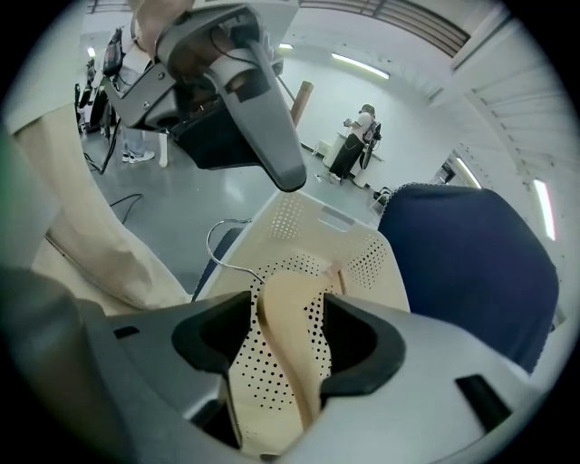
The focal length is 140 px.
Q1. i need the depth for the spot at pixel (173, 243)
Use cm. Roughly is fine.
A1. About 71 cm.

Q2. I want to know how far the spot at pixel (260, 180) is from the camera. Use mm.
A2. About 1511 mm.

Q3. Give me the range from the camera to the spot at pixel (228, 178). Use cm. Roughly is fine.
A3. About 129 cm.

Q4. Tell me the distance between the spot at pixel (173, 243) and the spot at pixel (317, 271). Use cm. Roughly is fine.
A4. About 89 cm.

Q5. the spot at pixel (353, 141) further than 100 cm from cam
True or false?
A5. True.

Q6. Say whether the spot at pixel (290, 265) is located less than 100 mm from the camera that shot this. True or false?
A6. False.

